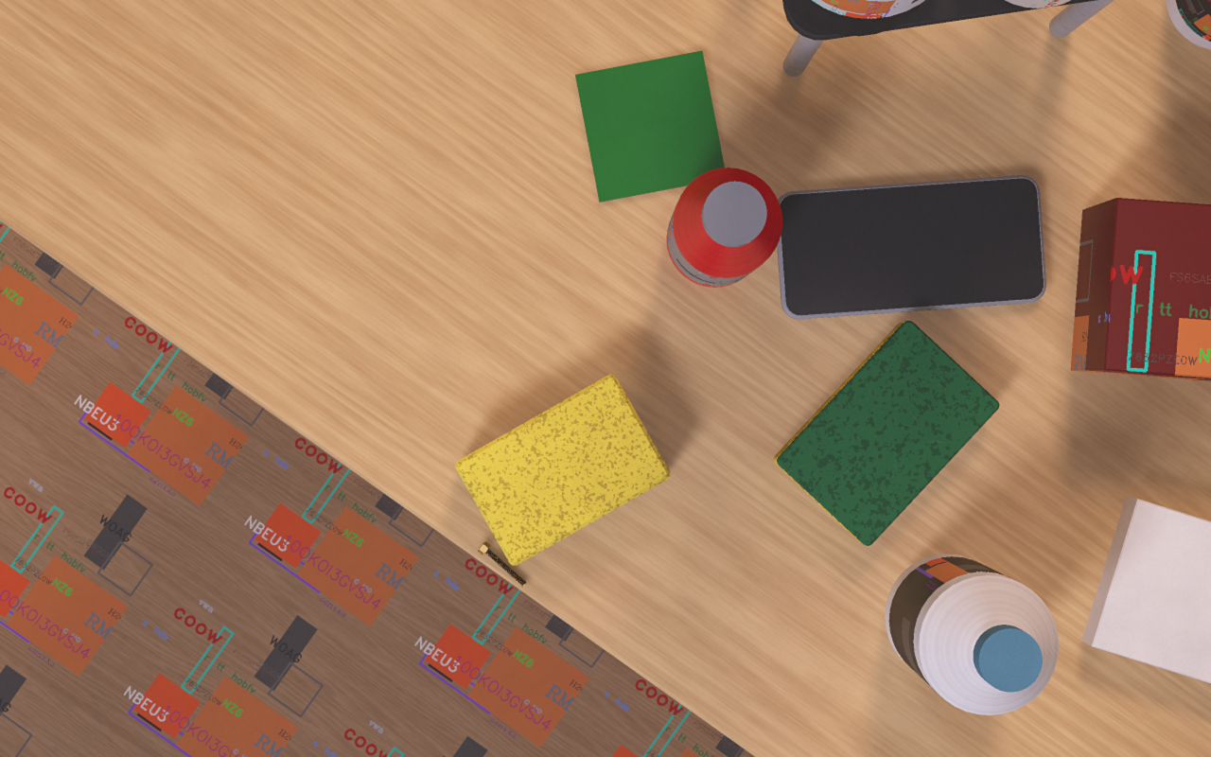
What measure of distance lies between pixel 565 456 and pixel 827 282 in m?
0.175

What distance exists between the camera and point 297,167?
0.950 metres

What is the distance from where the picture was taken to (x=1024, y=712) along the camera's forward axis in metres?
0.950

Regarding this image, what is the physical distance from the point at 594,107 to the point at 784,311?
15.5 centimetres

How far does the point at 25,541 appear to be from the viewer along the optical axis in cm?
167.6

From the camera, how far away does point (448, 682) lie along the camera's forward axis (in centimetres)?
167.6

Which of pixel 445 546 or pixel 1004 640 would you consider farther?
pixel 445 546

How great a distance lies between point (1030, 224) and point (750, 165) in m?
0.158

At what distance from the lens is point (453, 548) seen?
5.498ft

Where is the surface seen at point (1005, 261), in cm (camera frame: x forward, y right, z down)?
(94.2, 22.1, -6.5)

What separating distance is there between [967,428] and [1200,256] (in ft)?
0.491

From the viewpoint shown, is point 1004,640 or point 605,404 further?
point 605,404

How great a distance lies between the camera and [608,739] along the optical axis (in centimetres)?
167.6

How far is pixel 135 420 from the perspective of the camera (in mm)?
1676

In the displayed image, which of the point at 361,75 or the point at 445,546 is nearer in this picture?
the point at 361,75

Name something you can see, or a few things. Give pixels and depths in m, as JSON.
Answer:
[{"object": "tile", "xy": [649, 125], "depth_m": 0.947}, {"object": "phone", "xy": [911, 247], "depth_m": 0.942}]

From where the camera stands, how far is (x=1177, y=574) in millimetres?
928

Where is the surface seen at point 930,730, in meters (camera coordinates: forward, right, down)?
(0.950, 0.181, 0.196)
